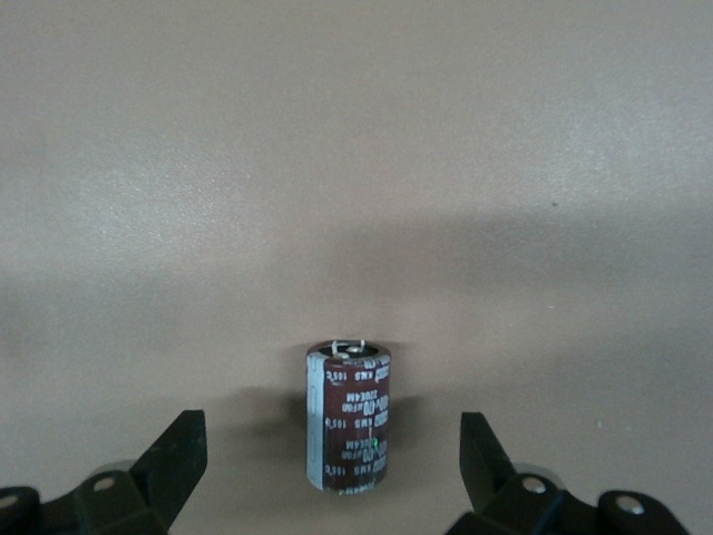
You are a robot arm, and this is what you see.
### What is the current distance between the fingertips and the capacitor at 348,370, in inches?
1.5

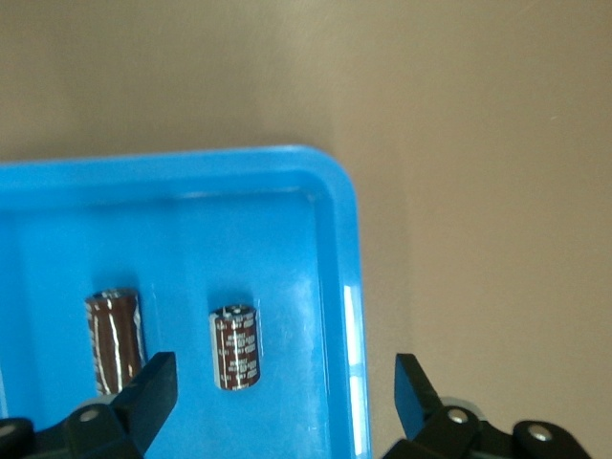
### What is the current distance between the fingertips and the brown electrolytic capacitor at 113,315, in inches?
4.7

